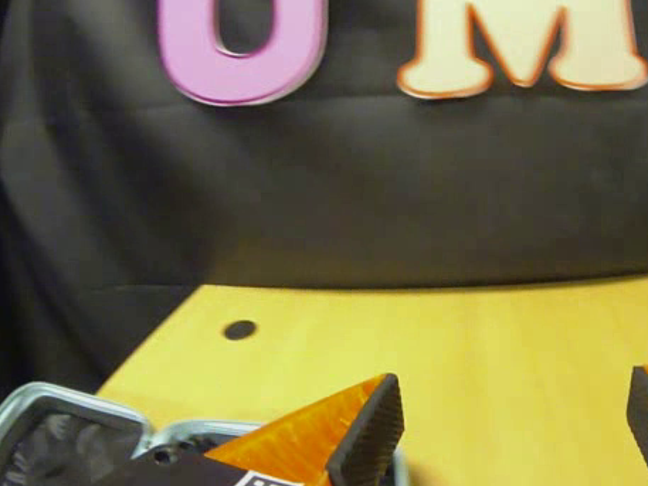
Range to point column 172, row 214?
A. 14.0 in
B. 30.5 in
B. 30.5 in
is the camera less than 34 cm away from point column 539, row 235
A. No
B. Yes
A. No
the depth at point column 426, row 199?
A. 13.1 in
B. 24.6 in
B. 24.6 in
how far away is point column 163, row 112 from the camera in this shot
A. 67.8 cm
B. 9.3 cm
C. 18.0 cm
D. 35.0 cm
A. 67.8 cm
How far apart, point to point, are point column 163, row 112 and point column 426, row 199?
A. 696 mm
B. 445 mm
B. 445 mm
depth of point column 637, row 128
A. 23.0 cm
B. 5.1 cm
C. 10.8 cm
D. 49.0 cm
D. 49.0 cm
